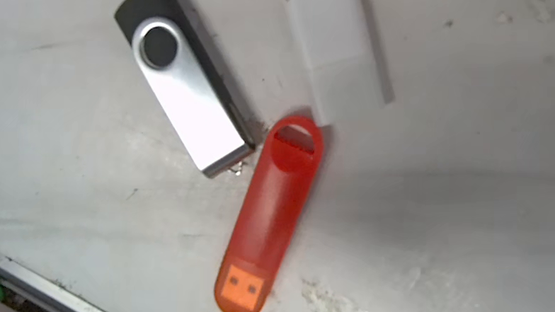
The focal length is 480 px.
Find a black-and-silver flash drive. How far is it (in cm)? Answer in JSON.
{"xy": [184, 77], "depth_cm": 13.8}
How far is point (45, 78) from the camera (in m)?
0.155
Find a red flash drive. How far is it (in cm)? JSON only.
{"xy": [269, 216], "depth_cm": 14.2}
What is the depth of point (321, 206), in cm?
14.7
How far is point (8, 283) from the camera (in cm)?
19.3
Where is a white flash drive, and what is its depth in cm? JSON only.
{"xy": [333, 17], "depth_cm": 13.2}
